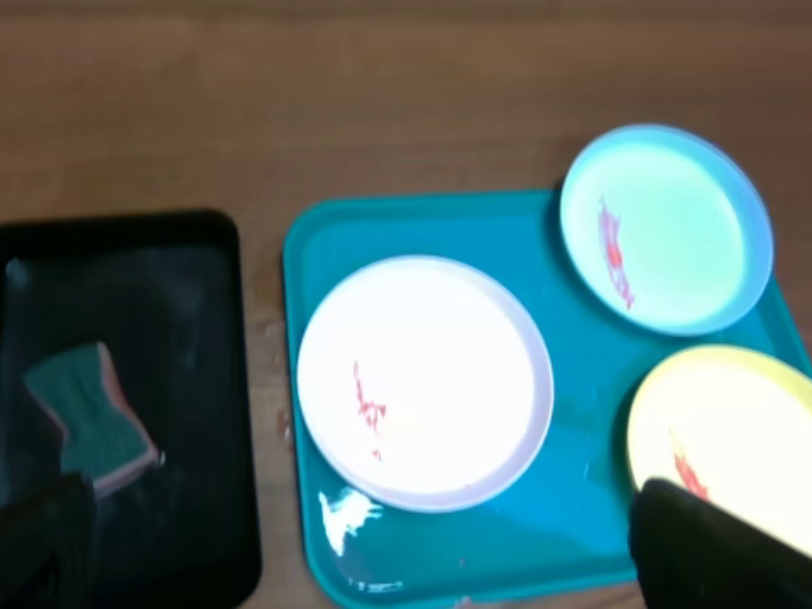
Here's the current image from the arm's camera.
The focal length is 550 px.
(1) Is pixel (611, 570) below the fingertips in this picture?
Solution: Yes
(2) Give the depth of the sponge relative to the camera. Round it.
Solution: 36cm
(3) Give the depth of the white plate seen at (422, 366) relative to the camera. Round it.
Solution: 42cm
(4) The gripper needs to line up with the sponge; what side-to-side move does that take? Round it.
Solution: Left 19cm
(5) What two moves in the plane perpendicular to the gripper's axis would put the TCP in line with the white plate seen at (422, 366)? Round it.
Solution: Right 4cm / down 15cm
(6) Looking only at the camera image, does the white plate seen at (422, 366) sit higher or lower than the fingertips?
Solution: Higher
